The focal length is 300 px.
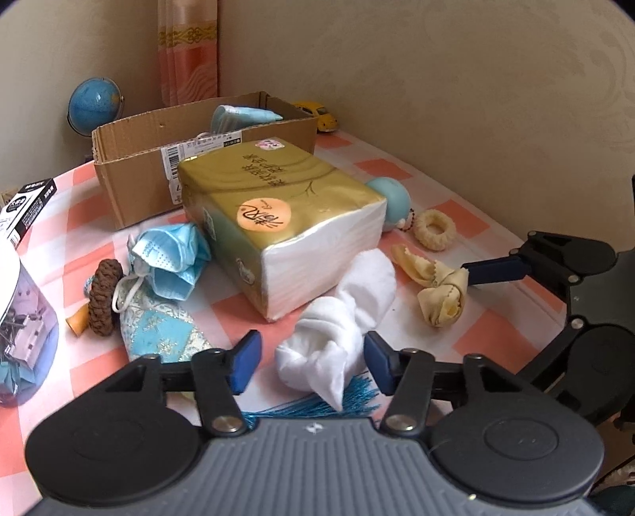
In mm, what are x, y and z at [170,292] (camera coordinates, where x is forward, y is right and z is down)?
(145, -76, 14)

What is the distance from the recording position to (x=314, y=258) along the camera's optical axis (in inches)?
6.39

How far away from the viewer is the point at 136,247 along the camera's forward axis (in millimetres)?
126

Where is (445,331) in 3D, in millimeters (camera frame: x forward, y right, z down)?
(178, 87, 43)

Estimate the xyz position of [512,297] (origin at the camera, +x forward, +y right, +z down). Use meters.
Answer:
(0.203, 0.163, 0.025)

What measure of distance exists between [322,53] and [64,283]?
0.48 m

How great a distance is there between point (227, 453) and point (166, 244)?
11.5 centimetres

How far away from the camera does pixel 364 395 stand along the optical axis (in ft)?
0.47

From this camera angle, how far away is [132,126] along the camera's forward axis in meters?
0.27

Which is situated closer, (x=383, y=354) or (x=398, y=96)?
(x=383, y=354)

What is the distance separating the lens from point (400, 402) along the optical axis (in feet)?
0.22

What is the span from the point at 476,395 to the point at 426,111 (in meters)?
0.35

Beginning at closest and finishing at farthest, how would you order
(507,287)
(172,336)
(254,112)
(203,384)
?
(203,384) → (172,336) → (507,287) → (254,112)

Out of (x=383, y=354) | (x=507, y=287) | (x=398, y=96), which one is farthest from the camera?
(x=398, y=96)

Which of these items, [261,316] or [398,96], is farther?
[398,96]

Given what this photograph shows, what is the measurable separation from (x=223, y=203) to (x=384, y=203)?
98mm

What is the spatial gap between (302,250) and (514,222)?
0.27 meters

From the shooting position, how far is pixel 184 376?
8.4cm

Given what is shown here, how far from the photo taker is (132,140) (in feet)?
0.91

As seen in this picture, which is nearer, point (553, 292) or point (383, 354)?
point (383, 354)

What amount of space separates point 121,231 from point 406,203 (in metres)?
0.25

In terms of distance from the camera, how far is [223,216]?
0.518ft

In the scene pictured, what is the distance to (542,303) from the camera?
0.20m
